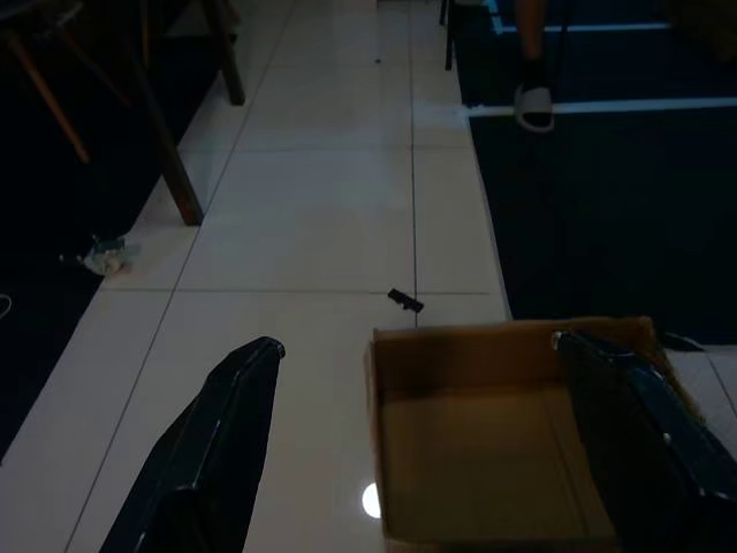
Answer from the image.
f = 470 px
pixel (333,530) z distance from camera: 73.0 centimetres.
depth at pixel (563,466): 75.4 centimetres.
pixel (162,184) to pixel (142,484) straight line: 132.2 centimetres.
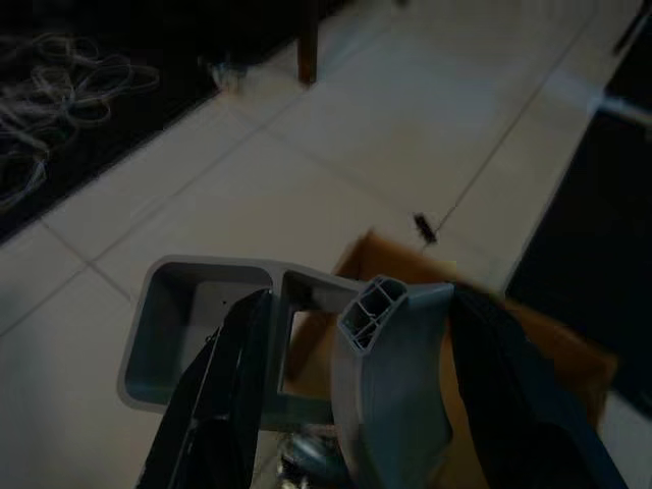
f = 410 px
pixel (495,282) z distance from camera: 88.0 centimetres.
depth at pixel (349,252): 69.1 centimetres.
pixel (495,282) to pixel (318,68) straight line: 79.8 centimetres.
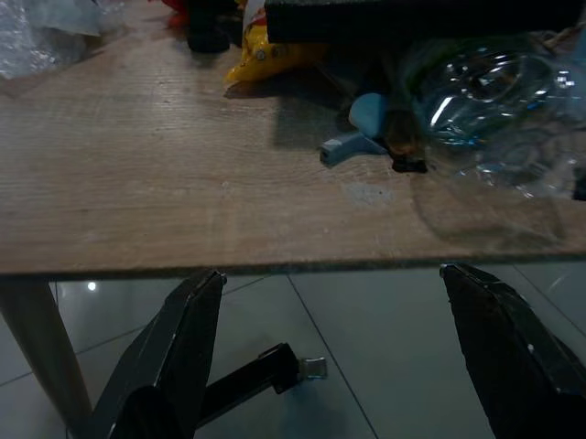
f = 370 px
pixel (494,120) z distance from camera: 18.1 centimetres.
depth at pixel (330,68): 23.0 centimetres.
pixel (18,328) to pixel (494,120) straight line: 46.5 centimetres.
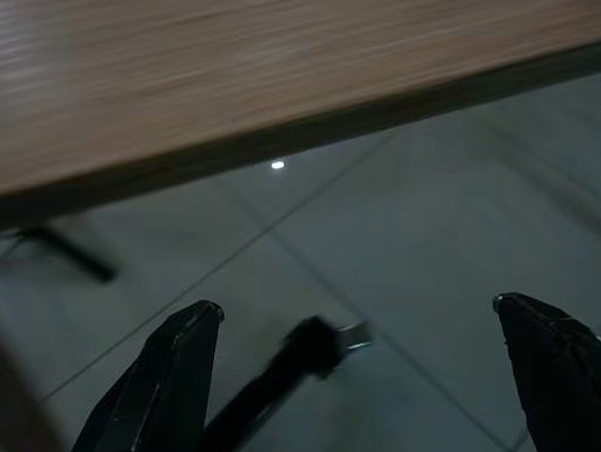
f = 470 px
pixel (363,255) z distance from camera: 88.1 centimetres.
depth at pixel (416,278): 86.0 centimetres.
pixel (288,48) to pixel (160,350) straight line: 8.6 centimetres.
